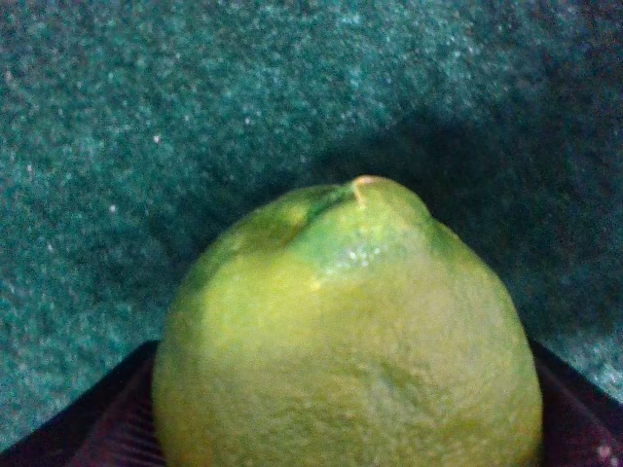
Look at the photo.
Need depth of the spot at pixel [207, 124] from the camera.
Approximately 11.2 centimetres.
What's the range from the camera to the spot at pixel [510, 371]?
Roughly 8.5 centimetres.
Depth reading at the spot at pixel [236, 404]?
I'd estimate 7.8 centimetres.
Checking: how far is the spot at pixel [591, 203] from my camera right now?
Somewhere near 12.3 centimetres.
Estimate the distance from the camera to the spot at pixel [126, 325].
Roughly 13.4 centimetres from the viewpoint.
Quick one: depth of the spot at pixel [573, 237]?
12.7 centimetres, roughly.
